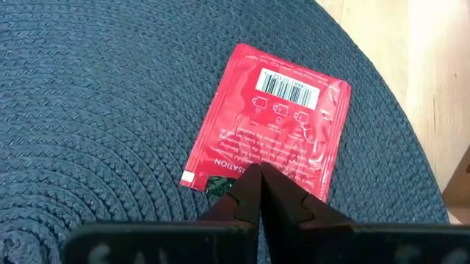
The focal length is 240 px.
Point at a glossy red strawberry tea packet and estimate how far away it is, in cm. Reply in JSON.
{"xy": [273, 123], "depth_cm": 10.1}
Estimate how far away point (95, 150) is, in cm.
9.0
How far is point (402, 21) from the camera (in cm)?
13.5
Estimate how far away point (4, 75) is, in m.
0.096
